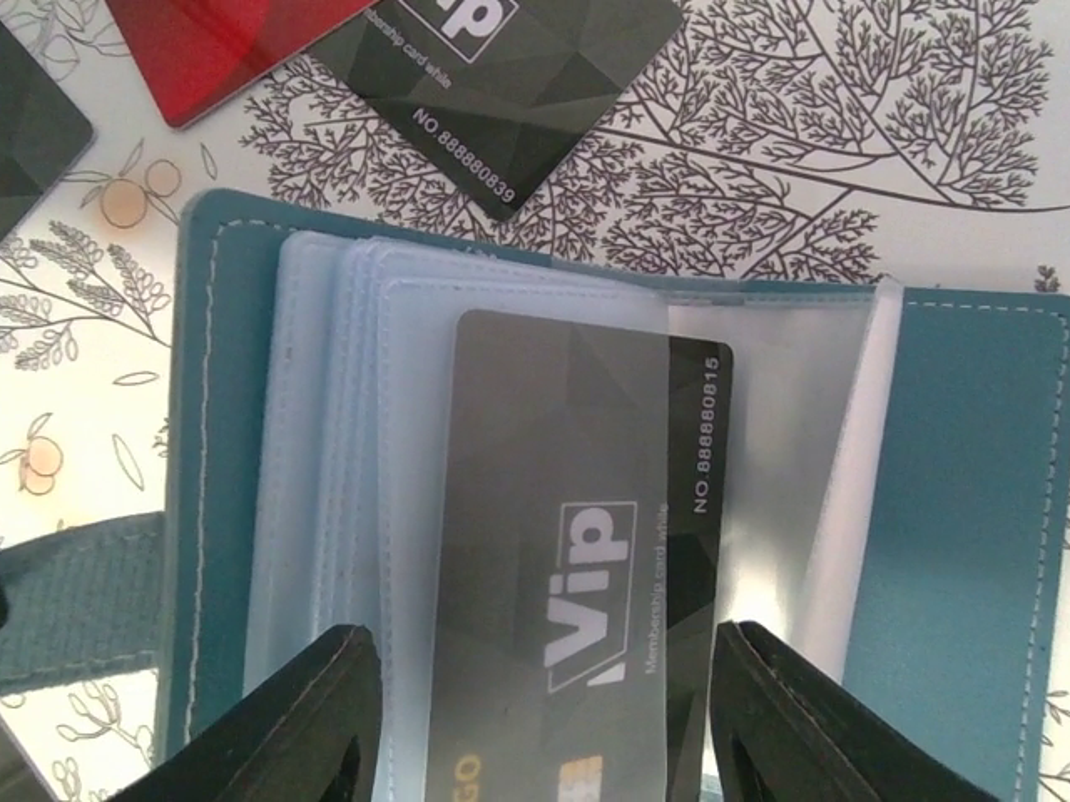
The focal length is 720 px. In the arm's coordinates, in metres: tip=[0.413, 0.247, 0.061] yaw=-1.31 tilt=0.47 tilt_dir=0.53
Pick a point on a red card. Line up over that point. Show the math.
Red card: pixel (204, 42)
Where the gripper would land: (568, 630)
Offset right in the picture ≈ -0.082 m
Offset up in the picture ≈ 0.113 m
Picture right, in the arm's axes = (cos(yaw), sin(yaw)) = (cos(-1.31), sin(-1.31)) = (0.258, -0.966)
Picture up, in the arm's axes = (-sin(yaw), cos(yaw)) = (0.966, 0.258)
Move = offset right · picture right + offset up · picture up = -0.082 · (0.258, -0.966) + 0.113 · (0.966, 0.258) = (0.088, 0.108) m
Goal = tip + move = (0.413, 0.247) + (0.088, 0.108) = (0.501, 0.355) m
Distance to move = √(0.088² + 0.108²) = 0.139 m
Lined up to begin with (within 0.02 m)? 0.139 ≥ 0.02, so no
